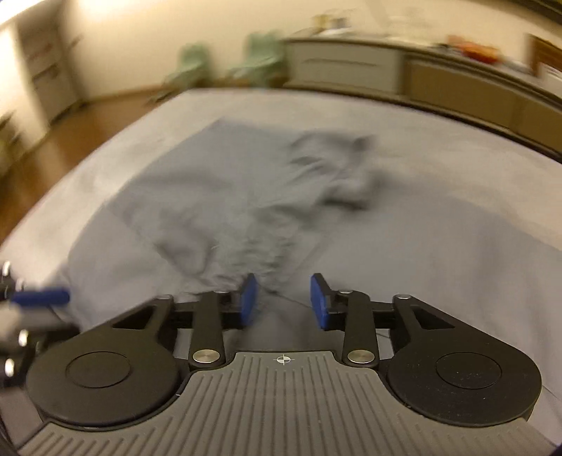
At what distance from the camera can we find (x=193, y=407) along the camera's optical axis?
4.6 centimetres

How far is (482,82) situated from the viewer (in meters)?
0.704

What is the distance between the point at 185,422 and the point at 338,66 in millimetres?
1312

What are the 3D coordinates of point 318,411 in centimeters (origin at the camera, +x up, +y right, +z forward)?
(-3.9, 0.7, 4.7)

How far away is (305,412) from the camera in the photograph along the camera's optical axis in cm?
4.7

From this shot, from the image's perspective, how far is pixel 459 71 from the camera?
28.94 inches

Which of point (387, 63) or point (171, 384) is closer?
point (171, 384)

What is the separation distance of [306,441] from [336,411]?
0.40 inches

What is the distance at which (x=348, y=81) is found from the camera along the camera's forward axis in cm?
106.3

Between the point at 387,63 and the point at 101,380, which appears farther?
the point at 387,63

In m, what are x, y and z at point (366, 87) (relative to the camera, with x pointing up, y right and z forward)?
(0.677, 0.372, 1.040)

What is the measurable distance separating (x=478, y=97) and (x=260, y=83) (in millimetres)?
1097

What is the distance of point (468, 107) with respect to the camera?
0.822 m

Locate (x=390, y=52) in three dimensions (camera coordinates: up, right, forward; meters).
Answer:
(0.775, 0.446, 0.861)

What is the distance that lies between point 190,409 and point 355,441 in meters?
0.036

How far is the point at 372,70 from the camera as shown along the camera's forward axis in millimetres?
966

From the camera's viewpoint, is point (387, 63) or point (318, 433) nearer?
point (318, 433)

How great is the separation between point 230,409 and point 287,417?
0.012 m

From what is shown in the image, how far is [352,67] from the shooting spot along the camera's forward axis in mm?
1002

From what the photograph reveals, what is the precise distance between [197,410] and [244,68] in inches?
60.19

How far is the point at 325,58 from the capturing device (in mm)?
1030
